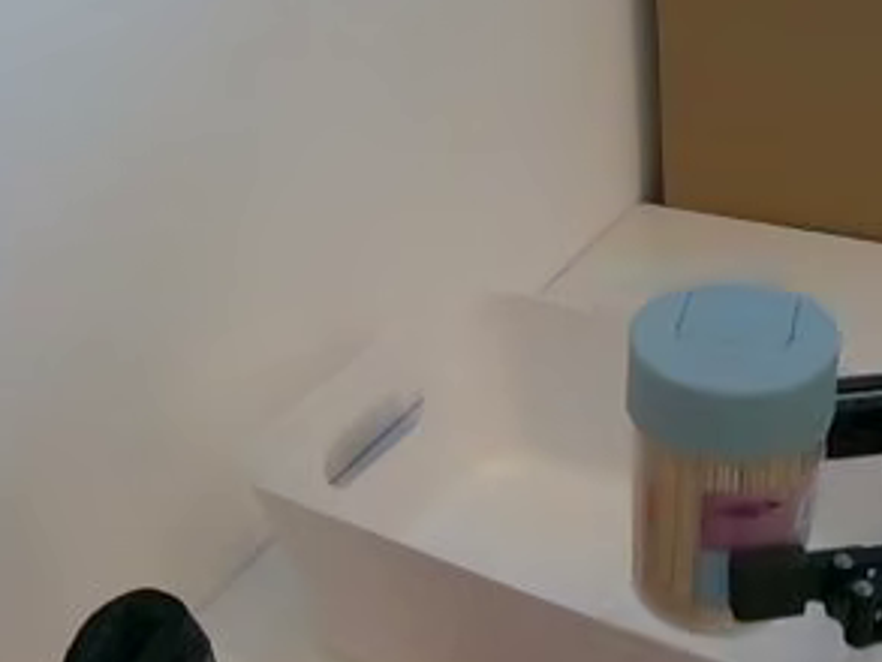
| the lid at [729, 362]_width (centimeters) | 4.7 |
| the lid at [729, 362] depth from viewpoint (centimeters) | 27.2 |
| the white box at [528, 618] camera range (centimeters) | 47.3 |
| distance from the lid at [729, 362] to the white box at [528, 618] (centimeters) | 22.9 |
